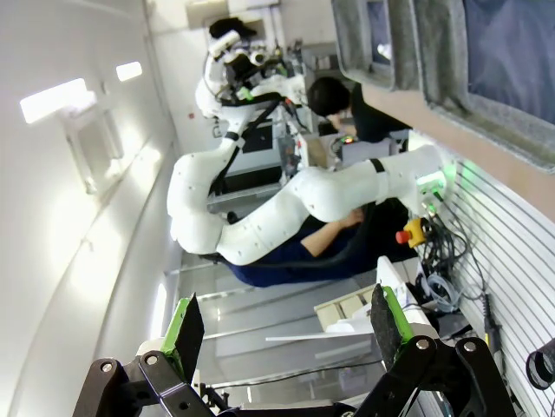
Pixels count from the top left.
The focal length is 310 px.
### Tell me the distance from the viewpoint to pixel (41,195). No need to be exact. Spell it out.
six feet

### Range to pixel (19,162)? No need to be exact. Spell it out.
five feet

### I need to know if pixel (110,67) is closer than 5 feet to the camera.
nope

### Pixel (340,376) or pixel (210,68): which one is farther away from the camera?
pixel (340,376)

### What's the range from the camera to pixel (84,144)? No need to be exact. Spell it out.
eight feet

### I want to know how far pixel (19,162) is from pixel (210,68). No need to be exact. Spell it out.
six feet

